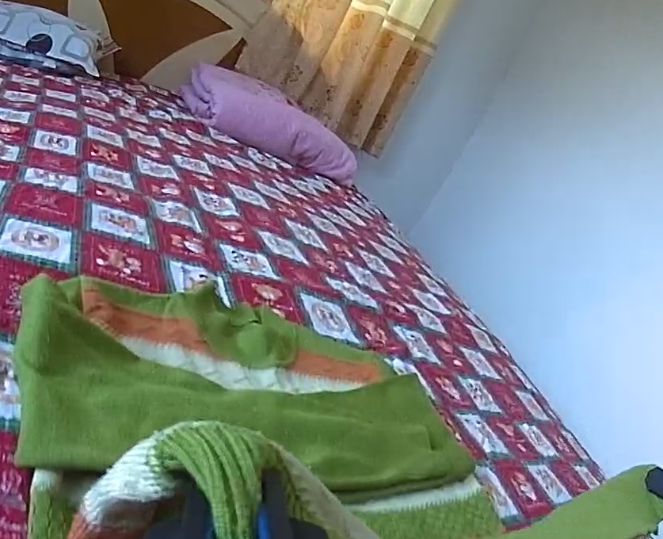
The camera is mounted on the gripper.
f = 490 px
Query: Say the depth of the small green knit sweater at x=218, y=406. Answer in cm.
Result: 34.7 centimeters
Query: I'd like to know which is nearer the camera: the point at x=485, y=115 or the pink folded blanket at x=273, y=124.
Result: the pink folded blanket at x=273, y=124
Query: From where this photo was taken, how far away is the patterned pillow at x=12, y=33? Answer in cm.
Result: 105.3 centimeters
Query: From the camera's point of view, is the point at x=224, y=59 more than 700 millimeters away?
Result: yes
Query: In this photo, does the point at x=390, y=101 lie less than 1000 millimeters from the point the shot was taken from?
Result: no
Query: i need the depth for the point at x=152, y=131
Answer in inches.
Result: 40.8 inches
